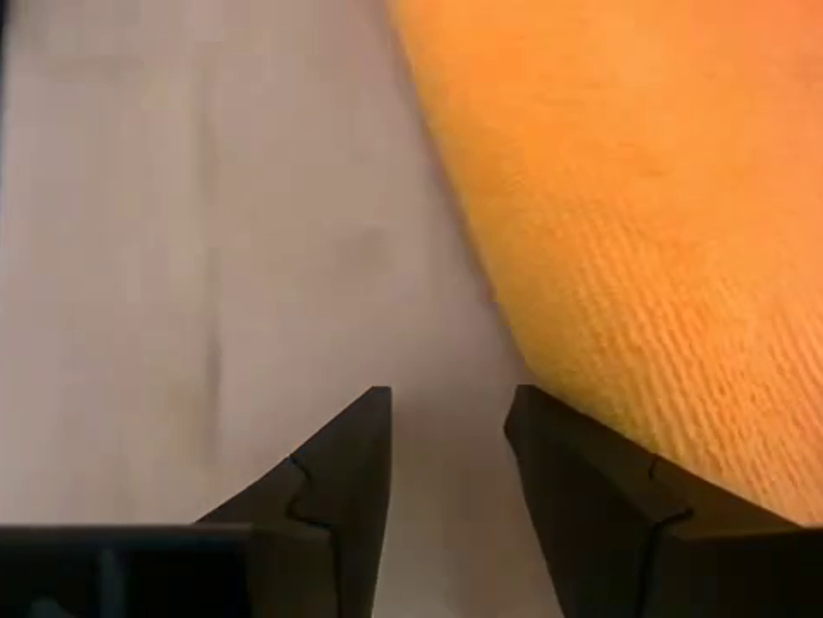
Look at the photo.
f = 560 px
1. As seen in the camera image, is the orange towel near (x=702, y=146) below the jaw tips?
no
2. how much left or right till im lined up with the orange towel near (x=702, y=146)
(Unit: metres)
0.042 metres to the right
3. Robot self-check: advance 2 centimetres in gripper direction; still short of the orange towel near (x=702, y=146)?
no
